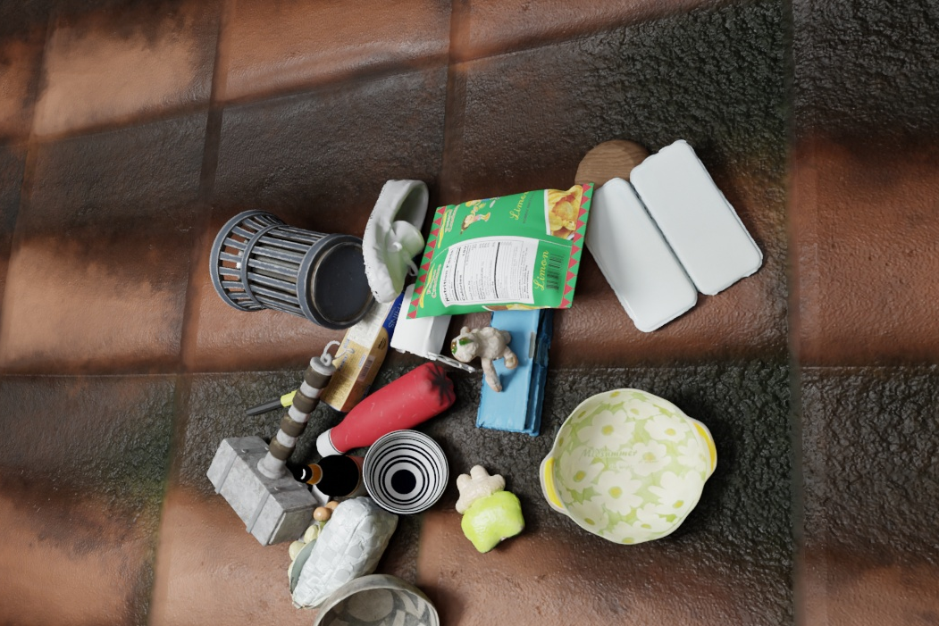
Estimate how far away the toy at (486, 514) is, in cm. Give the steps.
Edges: (472, 467), (513, 537)
True span parallel to the image plane ≈ 11.2 cm
Span in the image = √((513 - 472)² + (537 - 467)²) = 81 px
Focal length ≈ 820 px
Distance = focal length × true span / span in the image = 820 × 11.2 / 81 = 113.4 cm
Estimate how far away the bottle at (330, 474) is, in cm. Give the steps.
Edges: (289, 468), (363, 459)
True span parallel to the image plane ≈ 10.5 cm
Span in the image = √((363 - 289)² + (468 - 459)²) = 75 px
Distance = focal length × true span / span in the image = 820 × 10.5 / 75 = 114.8 cm
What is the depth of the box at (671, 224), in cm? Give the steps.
Edges: (600, 143), (694, 305)
True span parallel to the image plane ≈ 25.0 cm
Span in the image = √((694 - 600)² + (305 - 143)²) = 187 px
Distance = focal length × true span / span in the image = 820 × 25.0 / 187 = 109.6 cm
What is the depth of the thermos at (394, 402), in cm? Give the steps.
Edges: (316, 449), (451, 379)
True span parallel to the image plane ≈ 22.5 cm
Span in the image = √((451 - 316)² + (449 - 379)²) = 152 px
Distance = focal length × true span / span in the image = 820 × 22.5 / 152 = 121.4 cm
